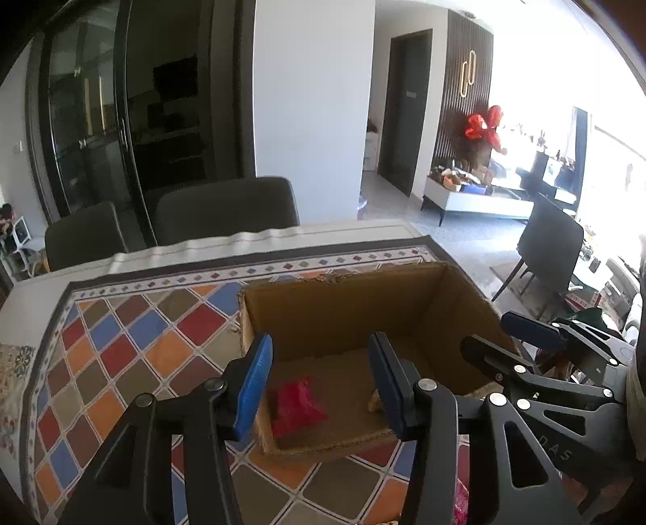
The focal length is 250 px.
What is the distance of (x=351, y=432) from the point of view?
247mm

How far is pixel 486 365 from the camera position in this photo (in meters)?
0.111

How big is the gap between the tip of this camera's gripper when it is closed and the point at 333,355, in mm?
208

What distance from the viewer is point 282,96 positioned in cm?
96.1

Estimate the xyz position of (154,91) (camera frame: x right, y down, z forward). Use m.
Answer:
(-2.119, -2.349, 1.991)

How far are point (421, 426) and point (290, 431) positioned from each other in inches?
9.26

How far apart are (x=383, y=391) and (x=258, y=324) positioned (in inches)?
7.27

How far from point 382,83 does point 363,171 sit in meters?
1.383

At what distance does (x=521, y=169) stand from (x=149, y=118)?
501.0 centimetres

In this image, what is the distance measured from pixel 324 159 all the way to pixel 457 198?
4.841 feet

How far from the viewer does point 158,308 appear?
38.1cm

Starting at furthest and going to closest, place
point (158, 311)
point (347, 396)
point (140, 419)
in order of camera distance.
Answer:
point (158, 311), point (347, 396), point (140, 419)

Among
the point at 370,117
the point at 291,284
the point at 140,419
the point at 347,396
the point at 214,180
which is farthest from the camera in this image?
the point at 370,117

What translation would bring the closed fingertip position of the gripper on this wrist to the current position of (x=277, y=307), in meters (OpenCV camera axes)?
(-0.040, -0.003, 0.108)

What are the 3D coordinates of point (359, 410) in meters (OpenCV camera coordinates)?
(0.048, 0.164, 0.267)

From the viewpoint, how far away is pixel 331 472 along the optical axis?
213 millimetres

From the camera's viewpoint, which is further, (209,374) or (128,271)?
(128,271)

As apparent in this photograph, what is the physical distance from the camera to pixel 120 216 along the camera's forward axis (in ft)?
3.818

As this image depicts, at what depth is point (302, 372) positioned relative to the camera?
0.994 feet

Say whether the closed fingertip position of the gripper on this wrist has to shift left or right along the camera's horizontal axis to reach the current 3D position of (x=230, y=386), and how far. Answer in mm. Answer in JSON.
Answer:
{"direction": "left", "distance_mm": 31}

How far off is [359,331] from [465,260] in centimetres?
191.8

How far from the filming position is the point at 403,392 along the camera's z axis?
0.075 m

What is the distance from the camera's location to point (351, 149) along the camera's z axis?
4.046 feet

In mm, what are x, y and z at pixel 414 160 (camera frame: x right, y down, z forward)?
(1142, -1378, 2608)

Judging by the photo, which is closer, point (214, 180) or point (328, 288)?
point (328, 288)

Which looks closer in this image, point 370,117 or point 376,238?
point 376,238

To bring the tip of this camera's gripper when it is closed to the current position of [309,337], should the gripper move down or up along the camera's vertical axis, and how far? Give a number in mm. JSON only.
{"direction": "down", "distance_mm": 38}
